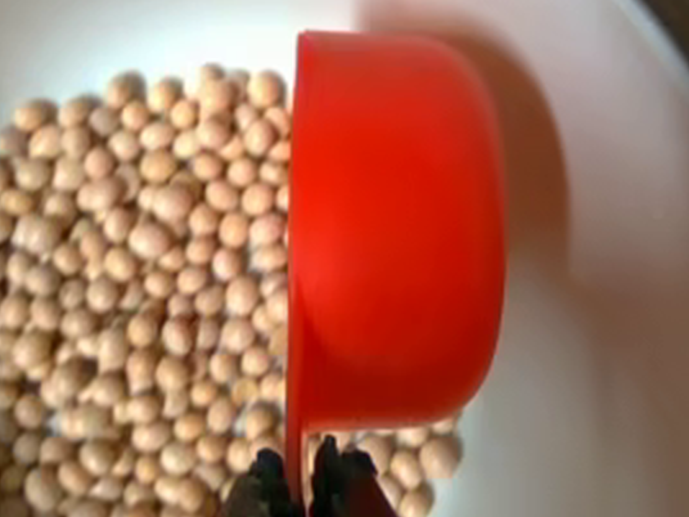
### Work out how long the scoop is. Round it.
roughly 5 cm

